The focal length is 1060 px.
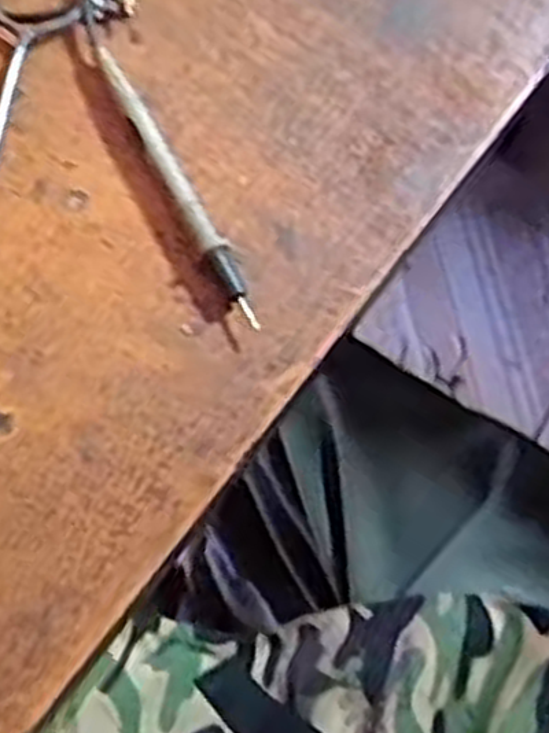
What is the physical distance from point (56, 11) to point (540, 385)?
934mm

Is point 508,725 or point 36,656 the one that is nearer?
point 36,656

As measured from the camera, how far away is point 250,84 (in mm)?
402

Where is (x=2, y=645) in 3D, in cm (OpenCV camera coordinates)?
(-8.6, 8.8, 33.2)

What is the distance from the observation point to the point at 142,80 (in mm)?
399

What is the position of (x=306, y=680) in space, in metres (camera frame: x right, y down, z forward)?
(0.018, 0.180, 0.614)

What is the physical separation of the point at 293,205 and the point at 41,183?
0.092 m

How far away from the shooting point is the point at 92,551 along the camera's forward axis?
13.48 inches

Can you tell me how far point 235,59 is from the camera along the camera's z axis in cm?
40.4

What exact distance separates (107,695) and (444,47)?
0.415 m

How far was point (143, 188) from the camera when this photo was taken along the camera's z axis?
385 mm

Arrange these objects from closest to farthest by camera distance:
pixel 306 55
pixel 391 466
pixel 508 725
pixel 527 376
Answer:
pixel 306 55 < pixel 508 725 < pixel 391 466 < pixel 527 376

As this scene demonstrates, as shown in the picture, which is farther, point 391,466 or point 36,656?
point 391,466

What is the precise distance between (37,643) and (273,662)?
1.101 feet

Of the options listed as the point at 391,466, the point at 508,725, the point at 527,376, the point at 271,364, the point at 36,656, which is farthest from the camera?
the point at 527,376

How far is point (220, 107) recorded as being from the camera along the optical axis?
1.307 feet

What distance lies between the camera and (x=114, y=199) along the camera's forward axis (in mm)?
383

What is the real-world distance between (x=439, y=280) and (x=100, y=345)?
932mm

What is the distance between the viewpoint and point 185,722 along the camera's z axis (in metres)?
0.621

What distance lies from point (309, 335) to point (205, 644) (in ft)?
1.139

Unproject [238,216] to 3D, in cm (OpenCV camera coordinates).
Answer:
(-1.3, -5.4, 38.3)

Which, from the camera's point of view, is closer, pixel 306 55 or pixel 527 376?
pixel 306 55

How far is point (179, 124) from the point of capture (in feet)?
1.295
